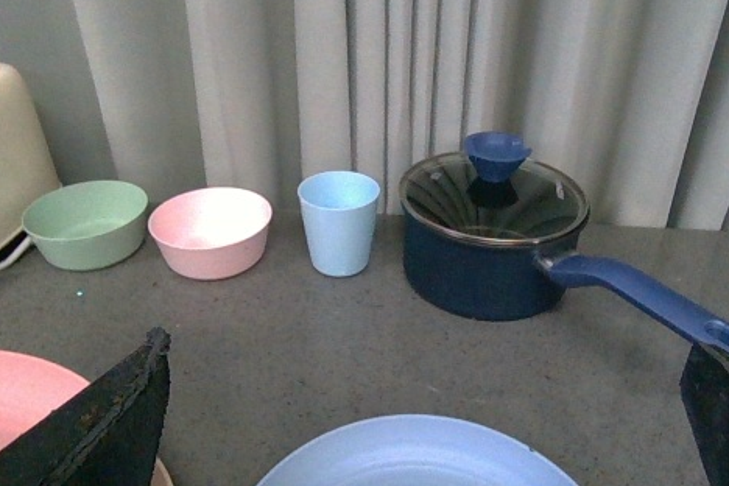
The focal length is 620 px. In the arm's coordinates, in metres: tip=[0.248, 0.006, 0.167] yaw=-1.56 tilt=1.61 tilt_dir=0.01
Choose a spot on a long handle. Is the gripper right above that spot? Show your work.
Long handle: pixel (658, 301)
Going straight down, the gripper lands: below the picture
Error right in the picture ≈ 0.178 m
Error up in the picture ≈ 0.264 m
Picture right, in the arm's axes = (cos(yaw), sin(yaw)) = (cos(-1.56), sin(-1.56)) = (0.011, -1.000)
Picture up, in the arm's axes = (-sin(yaw), cos(yaw)) = (1.000, 0.011)
Move = error right × picture right + error up × picture up = 0.178 × (0.011, -1.000) + 0.264 × (1.000, 0.011) = (0.266, -0.175) m
Goal = tip + move = (0.248, 0.006) + (0.266, -0.175) = (0.514, -0.169) m
Length of the move = √(0.266² + (-0.175)²) = 0.318 m
Lined up (within 0.02 m)? 0.318 ≥ 0.02, so no
